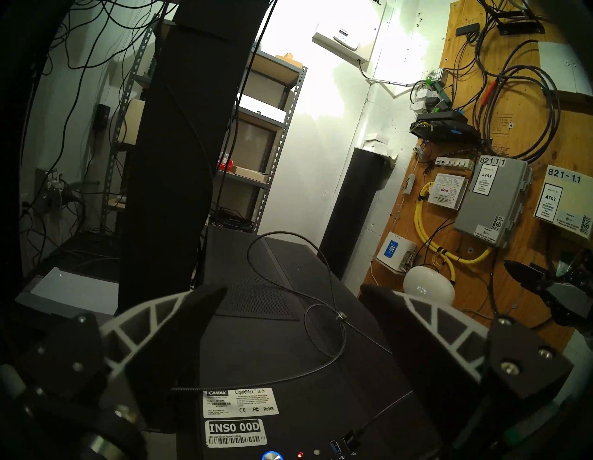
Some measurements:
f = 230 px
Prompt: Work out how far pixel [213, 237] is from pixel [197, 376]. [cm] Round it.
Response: About 40 cm apart.

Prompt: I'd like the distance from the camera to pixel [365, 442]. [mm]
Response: I'd say 181 mm.

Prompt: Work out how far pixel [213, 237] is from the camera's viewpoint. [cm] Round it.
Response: About 57 cm from the camera.

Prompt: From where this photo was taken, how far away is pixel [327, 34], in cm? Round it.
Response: About 144 cm from the camera.

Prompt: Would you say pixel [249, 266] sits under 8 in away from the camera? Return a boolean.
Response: false

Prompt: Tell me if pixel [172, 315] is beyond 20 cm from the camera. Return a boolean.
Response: false

